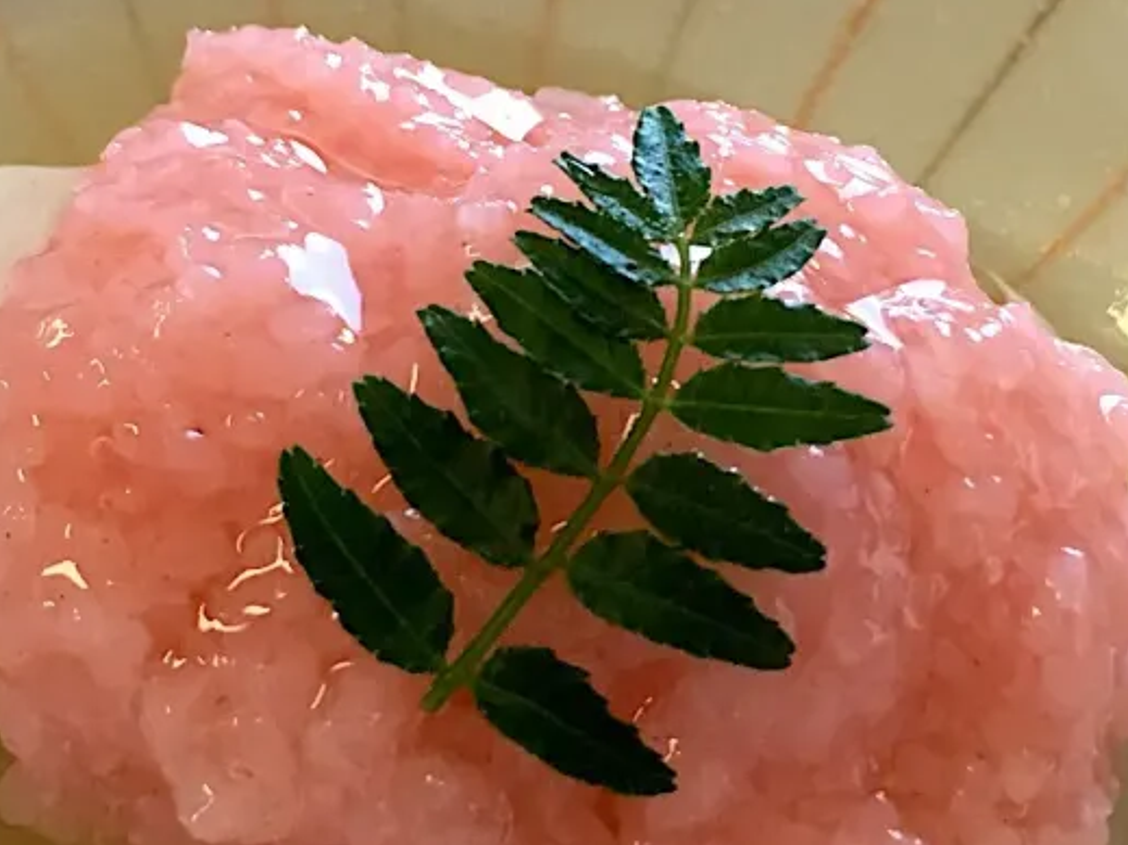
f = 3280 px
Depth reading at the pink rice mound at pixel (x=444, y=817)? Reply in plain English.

The distance from the camera to the pink rice mound at pixel (x=444, y=817) is 183 mm.

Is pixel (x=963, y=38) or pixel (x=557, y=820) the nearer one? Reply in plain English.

Between pixel (x=557, y=820) and pixel (x=963, y=38), the nearer to the camera turns out to be pixel (x=557, y=820).

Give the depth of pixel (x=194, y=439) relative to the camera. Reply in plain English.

Pixel (x=194, y=439) lies at roughly 188 mm from the camera.

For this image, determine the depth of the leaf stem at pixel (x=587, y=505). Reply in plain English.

In camera coordinates, the leaf stem at pixel (x=587, y=505) has a depth of 182 mm.

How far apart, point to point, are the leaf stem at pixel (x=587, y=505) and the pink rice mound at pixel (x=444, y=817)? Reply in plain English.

A string stretched from the leaf stem at pixel (x=587, y=505) to the pink rice mound at pixel (x=444, y=817) would measure 19 mm.

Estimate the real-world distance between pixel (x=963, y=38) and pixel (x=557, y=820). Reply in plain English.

The distance from pixel (x=963, y=38) to pixel (x=557, y=820) is 86 mm.

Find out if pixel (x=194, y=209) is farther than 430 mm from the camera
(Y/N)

N

